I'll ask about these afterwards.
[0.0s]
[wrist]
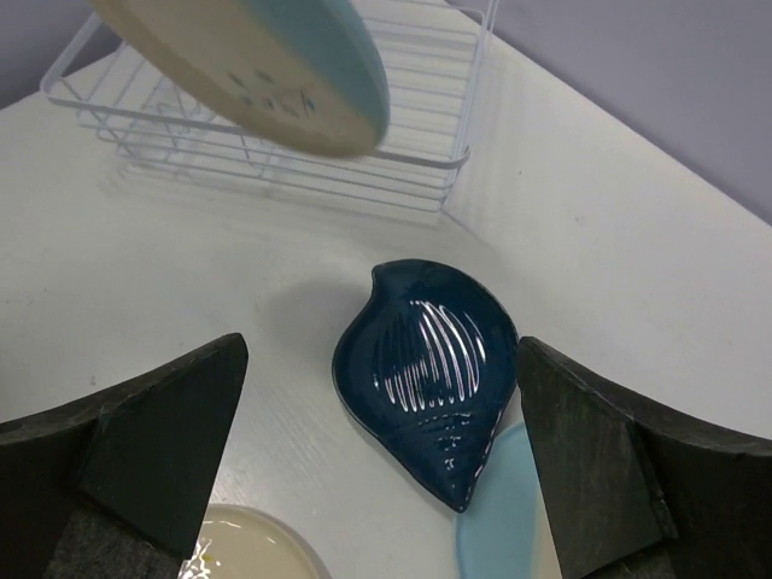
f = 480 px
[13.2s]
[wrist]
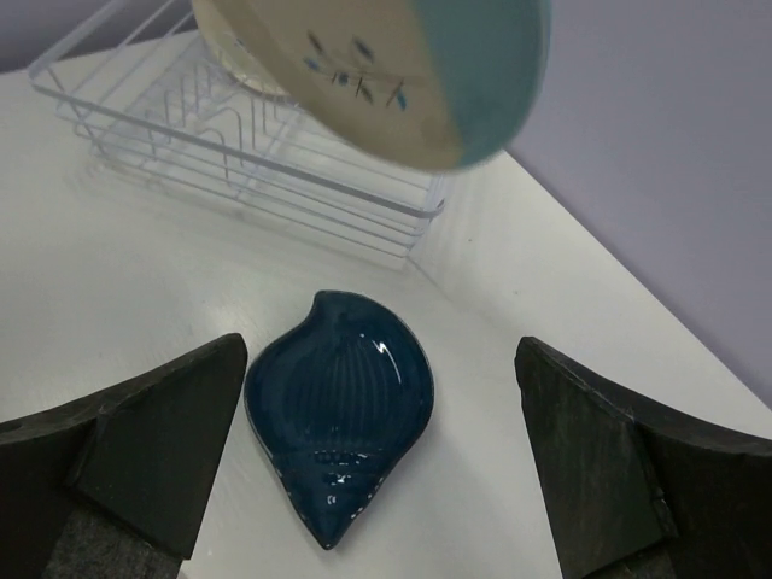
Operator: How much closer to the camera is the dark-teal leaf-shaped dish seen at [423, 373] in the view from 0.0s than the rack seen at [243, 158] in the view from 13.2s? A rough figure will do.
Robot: 12 centimetres.
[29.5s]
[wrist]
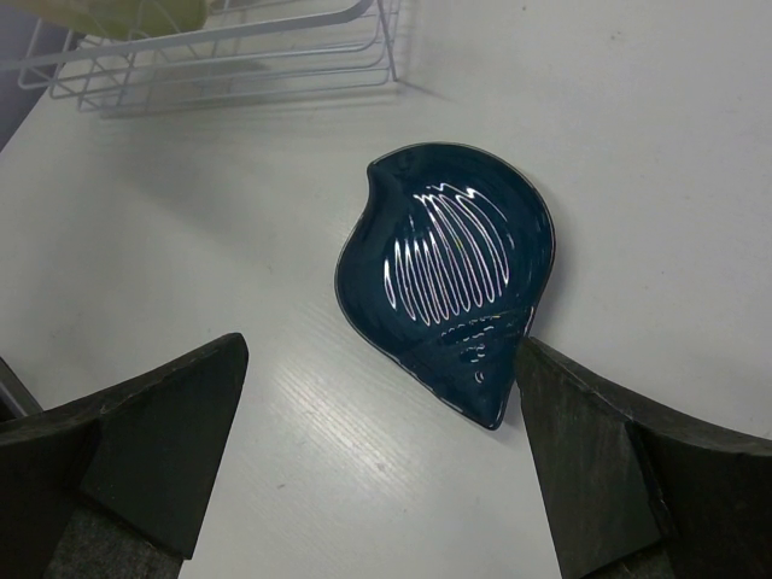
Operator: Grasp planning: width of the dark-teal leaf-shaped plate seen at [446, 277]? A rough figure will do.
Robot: 15 centimetres.
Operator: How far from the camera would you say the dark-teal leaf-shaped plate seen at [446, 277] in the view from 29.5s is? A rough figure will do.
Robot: 33 centimetres.
